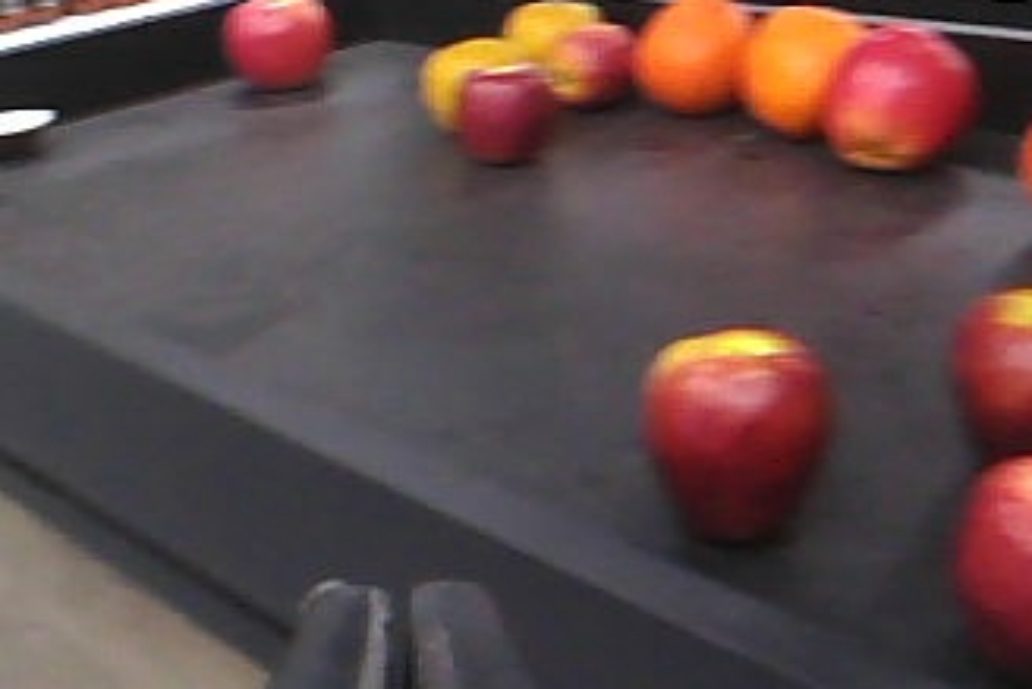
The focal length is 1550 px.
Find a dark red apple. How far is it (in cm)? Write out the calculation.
Position in the image: (272, 39)
Edge pixels: (224, 40), (331, 40)
Span in the image = 331 - 224 = 107 px
Physical span ≈ 9.8 cm
Depth = focal length × physical span / span in the image = 1550 × 9.8 / 107 = 142.0 cm
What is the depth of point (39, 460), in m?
0.83
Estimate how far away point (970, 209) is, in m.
0.98
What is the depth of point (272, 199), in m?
1.14
